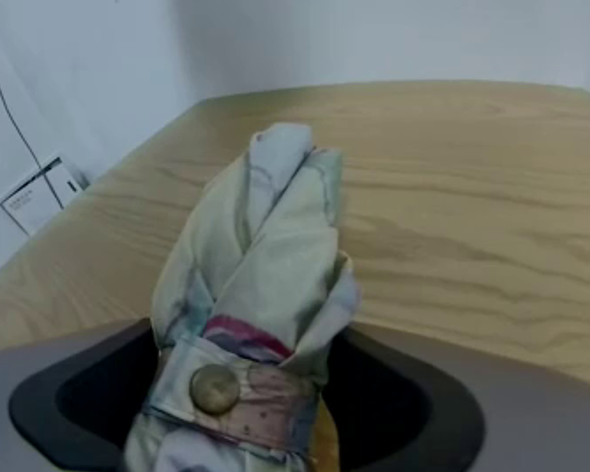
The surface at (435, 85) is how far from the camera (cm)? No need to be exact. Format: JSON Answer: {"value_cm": 27}
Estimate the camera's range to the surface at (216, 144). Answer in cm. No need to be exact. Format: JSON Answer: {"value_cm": 30}
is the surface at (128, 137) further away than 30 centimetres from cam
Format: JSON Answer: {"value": true}
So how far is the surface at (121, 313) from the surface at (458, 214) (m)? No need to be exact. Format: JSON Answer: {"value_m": 0.23}
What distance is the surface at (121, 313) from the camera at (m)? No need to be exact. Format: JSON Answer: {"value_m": 0.16}
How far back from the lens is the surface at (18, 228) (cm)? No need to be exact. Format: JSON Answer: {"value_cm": 68}
